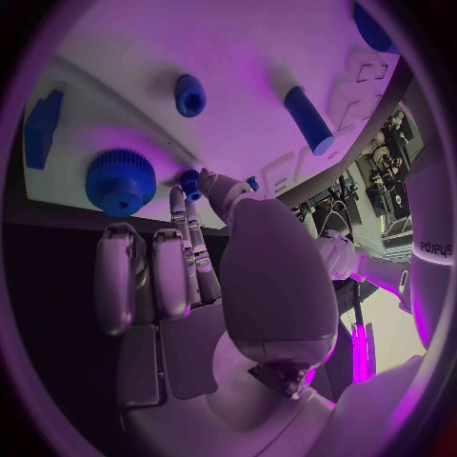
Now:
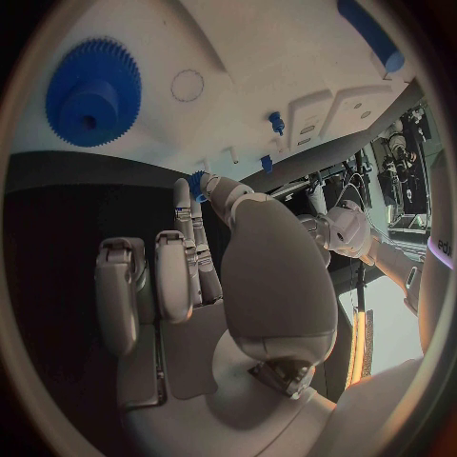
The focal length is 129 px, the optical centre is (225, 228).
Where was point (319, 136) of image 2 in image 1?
[293, 181]
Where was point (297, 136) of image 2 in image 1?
[273, 187]
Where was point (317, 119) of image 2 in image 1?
[287, 173]
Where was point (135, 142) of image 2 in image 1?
[147, 208]
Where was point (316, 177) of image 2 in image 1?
[305, 206]
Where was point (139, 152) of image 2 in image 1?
[149, 214]
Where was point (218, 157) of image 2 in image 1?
[209, 212]
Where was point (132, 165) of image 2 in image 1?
[142, 220]
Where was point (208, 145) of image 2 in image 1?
[201, 205]
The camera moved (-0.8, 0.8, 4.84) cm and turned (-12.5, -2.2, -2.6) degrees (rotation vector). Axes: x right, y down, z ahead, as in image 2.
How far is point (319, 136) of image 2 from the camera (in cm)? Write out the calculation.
In image 1: (293, 181)
Lens distortion: too large to triangulate
Estimated depth: about 17.9 cm
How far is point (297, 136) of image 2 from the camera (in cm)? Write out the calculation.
In image 1: (273, 187)
Lens distortion: too large to triangulate
Estimated depth: about 16.3 cm
